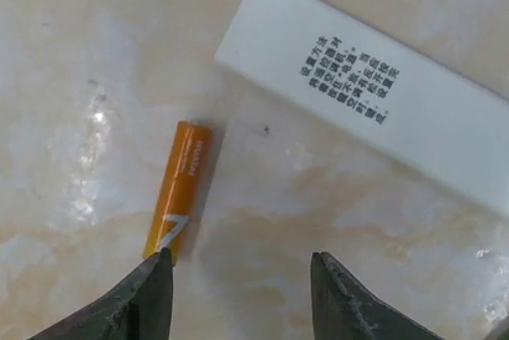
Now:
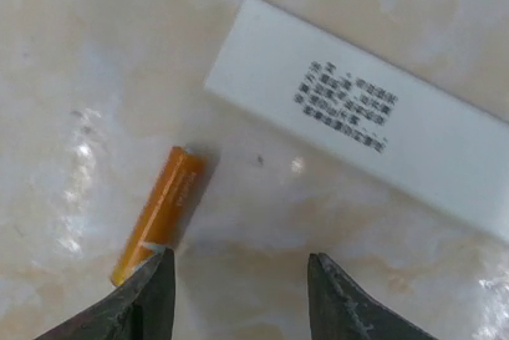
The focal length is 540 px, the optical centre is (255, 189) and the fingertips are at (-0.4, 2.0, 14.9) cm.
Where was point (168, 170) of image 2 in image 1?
[178, 143]
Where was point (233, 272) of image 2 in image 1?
[239, 237]
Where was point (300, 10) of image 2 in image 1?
out of view
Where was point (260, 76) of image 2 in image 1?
[268, 49]
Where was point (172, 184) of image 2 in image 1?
[183, 156]
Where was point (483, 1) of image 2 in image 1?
out of view
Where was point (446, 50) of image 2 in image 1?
[448, 27]
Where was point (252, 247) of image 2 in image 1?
[257, 213]
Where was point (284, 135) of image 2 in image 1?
[290, 106]
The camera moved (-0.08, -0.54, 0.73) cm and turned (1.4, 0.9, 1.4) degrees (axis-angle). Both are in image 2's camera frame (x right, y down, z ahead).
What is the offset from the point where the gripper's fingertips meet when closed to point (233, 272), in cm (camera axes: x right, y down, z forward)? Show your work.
Same point in image 1: (239, 237)
Lens distortion: small
Corrected for the turn = (239, 237) rotated by (-1.4, -0.9, -1.4) degrees = (232, 251)
Parallax in y = 251 - 272 = -21 px
Pixels from centre = 251 - 189 = 62 px
Depth = (focal length * move down - pixels from centre * move ahead) / parallax = (540 * (-0.54) - 62 * 0.73) / (-21) = (-291.6 - 45.26) / (-21) = -336.86 / (-21) = 16.0 cm
Right of the camera = (x - centre x) * depth / focal length = (233 - 255) * 16.0 / 540 = -0.7 cm
Down from the camera = (y - centre y) * depth / focal length = (272 - 189) * 16.0 / 540 = 2.5 cm
Offset = (right, down, depth) - fingertips = (-0.7, 2.5, 16.0) - (-0.4, 2.0, 14.9) = (-0.3, 0.5, 1.1) cm
If I closed now, would that point be between the fingertips? maybe
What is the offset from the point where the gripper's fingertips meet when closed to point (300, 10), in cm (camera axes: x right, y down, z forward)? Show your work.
Same point in image 1: out of view, so can't triangulate
Estimated depth ~ 14.6 cm
Right of the camera = (x - centre x) * depth / focal length = (300 - 255) * 14.6 / 540 = 1.2 cm
Down from the camera = (y - centre y) * depth / focal length = (10 - 189) * 14.6 / 540 = -4.8 cm
Offset = (right, down, depth) - fingertips = (1.2, -4.8, 14.6) - (-0.4, 2.0, 14.9) = (1.6, -6.8, -0.3) cm
If I closed now, would that point be between the fingertips? no
